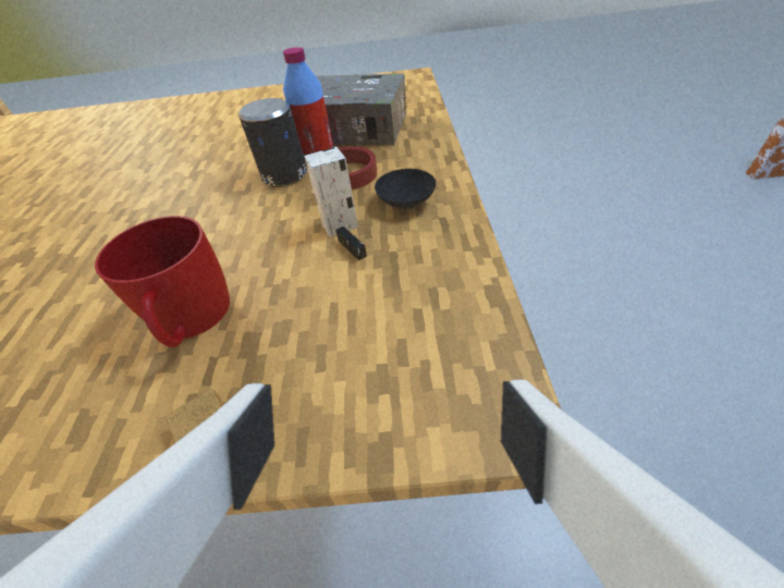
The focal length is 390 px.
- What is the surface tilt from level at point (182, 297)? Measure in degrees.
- Approximately 87 degrees.
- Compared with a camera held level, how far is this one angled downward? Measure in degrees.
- Approximately 47 degrees.
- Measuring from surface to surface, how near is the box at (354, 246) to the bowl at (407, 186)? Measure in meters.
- Approximately 0.066 m.
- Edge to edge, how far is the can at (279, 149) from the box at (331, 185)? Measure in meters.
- Approximately 0.124 m.
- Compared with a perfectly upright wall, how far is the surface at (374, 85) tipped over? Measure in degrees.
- Approximately 90 degrees.
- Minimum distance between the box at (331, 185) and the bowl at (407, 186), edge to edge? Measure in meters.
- Approximately 0.039 m.
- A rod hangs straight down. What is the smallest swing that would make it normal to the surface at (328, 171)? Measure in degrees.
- Approximately 90 degrees.
